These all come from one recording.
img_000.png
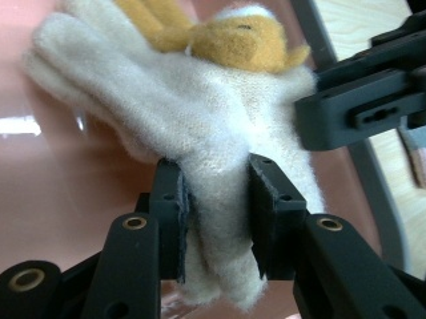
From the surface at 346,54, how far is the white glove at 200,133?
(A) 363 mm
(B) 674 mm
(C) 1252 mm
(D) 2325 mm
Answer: (A)
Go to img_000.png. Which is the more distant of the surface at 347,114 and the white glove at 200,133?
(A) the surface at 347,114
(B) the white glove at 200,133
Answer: (A)
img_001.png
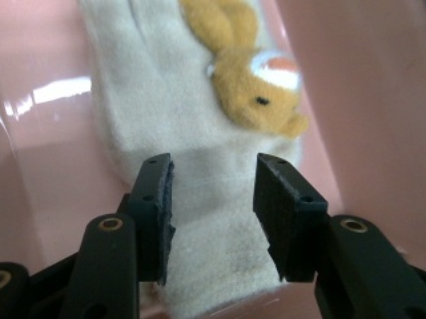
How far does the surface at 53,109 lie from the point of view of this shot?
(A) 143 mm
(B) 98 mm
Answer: (A)
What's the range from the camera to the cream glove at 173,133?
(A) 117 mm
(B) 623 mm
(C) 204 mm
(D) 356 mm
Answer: (A)
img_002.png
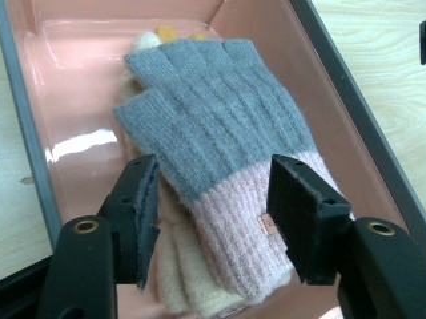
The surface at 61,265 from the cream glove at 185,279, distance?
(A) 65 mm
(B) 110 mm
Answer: (B)
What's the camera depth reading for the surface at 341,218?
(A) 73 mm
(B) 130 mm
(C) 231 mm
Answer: (A)
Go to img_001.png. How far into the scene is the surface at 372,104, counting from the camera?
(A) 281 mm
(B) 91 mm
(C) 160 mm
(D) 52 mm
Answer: (C)
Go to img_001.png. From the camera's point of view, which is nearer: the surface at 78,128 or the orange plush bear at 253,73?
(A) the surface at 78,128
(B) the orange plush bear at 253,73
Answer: (B)
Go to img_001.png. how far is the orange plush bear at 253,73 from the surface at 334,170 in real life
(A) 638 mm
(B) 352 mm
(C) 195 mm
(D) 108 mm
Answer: (D)
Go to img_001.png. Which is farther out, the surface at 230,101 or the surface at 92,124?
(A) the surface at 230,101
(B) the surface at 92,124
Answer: (B)
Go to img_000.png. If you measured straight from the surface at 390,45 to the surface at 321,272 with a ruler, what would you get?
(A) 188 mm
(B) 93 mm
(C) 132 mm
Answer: (C)
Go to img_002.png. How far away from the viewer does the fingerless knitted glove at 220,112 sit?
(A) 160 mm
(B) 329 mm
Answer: (A)
